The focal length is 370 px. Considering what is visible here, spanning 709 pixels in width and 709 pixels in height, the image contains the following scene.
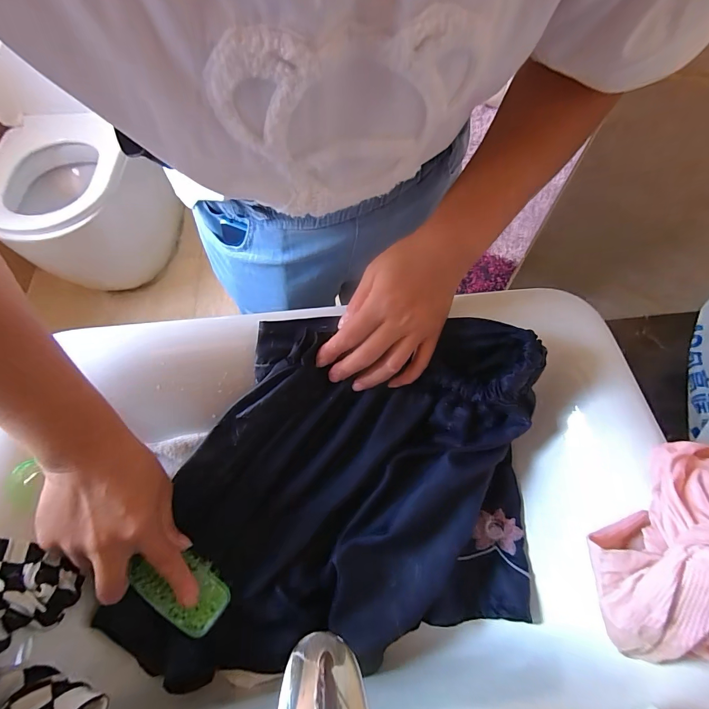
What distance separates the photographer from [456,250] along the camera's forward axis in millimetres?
299

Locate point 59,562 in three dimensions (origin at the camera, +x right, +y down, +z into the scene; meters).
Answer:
(-0.223, 0.158, 0.283)

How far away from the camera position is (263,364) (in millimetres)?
325

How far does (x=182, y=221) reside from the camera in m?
1.374

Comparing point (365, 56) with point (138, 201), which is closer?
point (365, 56)

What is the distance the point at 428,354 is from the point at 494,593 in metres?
0.218

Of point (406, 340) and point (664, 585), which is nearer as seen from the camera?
point (664, 585)

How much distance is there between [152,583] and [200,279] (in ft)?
3.864

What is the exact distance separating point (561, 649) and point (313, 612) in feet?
0.662

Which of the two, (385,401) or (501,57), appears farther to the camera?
(385,401)

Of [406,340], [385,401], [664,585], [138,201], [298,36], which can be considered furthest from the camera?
[138,201]

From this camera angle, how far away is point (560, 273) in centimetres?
63.0

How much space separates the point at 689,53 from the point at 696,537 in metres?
0.300

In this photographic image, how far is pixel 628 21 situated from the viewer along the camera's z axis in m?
0.219

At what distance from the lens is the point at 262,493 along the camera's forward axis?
331mm

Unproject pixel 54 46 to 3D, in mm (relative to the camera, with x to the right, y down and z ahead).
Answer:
(-136, -140, 174)

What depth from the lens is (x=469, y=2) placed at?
0.586 ft

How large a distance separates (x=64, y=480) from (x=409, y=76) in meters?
0.340

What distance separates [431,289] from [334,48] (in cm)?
16.9

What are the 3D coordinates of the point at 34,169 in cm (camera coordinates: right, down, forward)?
(-89.5, -51.6, 106.6)

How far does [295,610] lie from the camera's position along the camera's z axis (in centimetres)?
31.0

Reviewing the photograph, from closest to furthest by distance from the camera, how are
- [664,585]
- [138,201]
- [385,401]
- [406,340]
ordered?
1. [664,585]
2. [406,340]
3. [385,401]
4. [138,201]

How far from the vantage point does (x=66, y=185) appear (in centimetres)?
113.5
